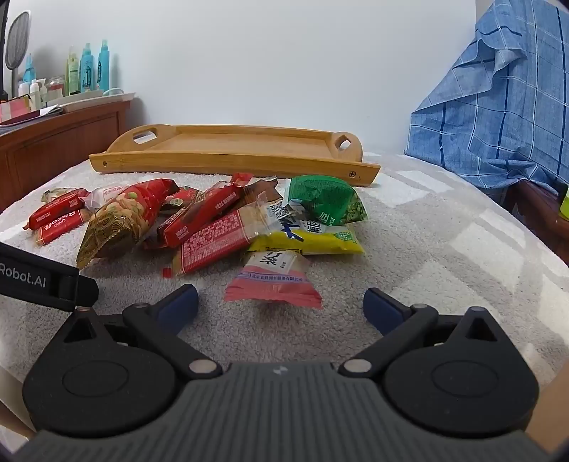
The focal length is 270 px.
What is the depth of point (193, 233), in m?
0.18
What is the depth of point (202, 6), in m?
0.53
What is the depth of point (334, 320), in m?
0.14
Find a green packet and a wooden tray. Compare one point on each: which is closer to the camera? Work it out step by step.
Green packet: pixel (330, 201), depth ≈ 18.3 cm
Wooden tray: pixel (192, 151), depth ≈ 28.4 cm
Comparison: 18.3 < 28.4
Answer: green packet
